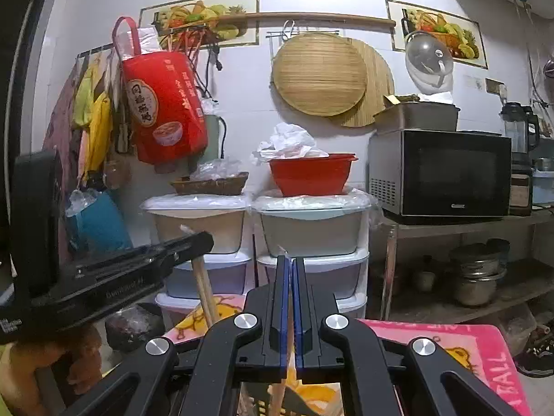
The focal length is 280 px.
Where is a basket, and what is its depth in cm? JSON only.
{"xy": [232, 185], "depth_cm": 85.8}
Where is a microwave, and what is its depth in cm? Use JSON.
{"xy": [425, 177], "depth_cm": 76.2}
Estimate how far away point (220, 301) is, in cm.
75.5
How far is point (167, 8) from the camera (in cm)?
101.8
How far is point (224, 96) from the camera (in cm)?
108.2
